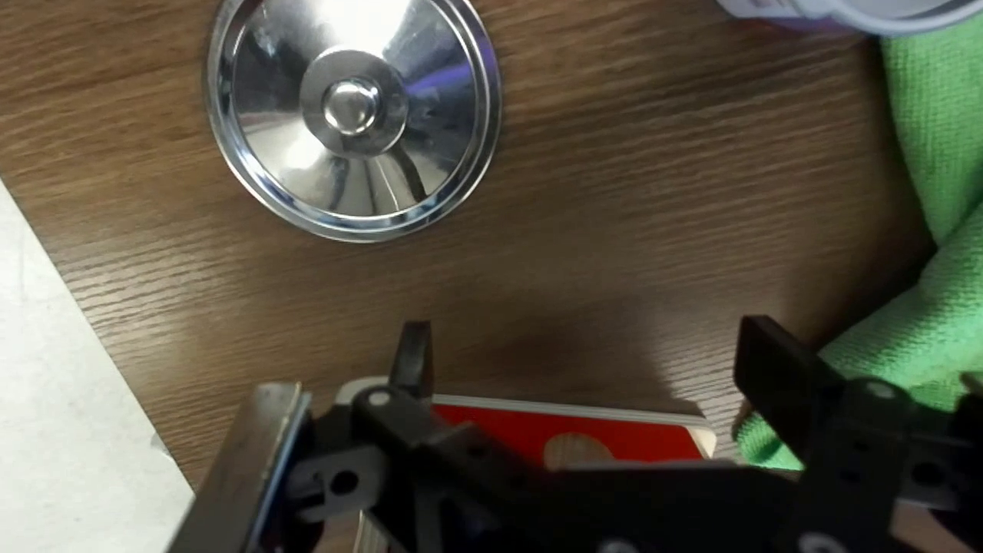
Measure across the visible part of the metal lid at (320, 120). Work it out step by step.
Real span ~ 10.2 cm
Opposite edges: (210, 120), (499, 120)
Span in the image = 499 - 210 = 289 px
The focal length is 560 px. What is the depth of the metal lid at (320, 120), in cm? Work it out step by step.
Depth = focal length * real span / span in the image = 560 * 10.2 / 289 = 19.8 cm
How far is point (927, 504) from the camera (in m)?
0.107
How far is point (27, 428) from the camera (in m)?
1.156
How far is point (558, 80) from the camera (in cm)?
19.6
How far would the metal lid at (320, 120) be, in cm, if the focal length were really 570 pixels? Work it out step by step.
Depth = focal length * real span / span in the image = 570 * 10.2 / 289 = 20.1 cm
